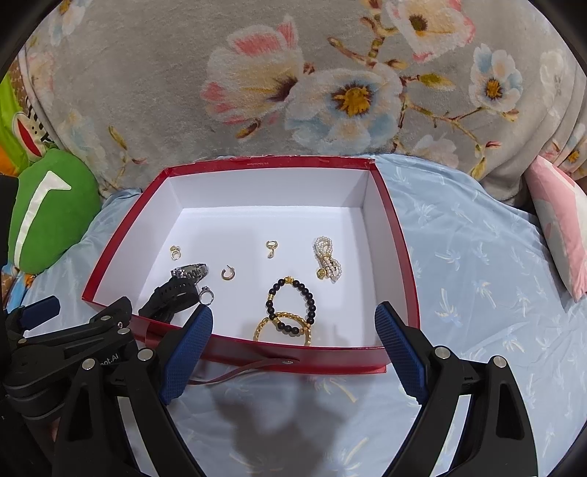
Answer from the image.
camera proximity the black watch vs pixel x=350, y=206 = The black watch.
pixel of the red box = x=403, y=257
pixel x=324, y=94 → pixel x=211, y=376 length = 42.9 centimeters.
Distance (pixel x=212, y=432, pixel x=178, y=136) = 47.3 centimeters.
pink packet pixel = Pink packet not visible.
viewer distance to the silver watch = 27.3 centimeters.
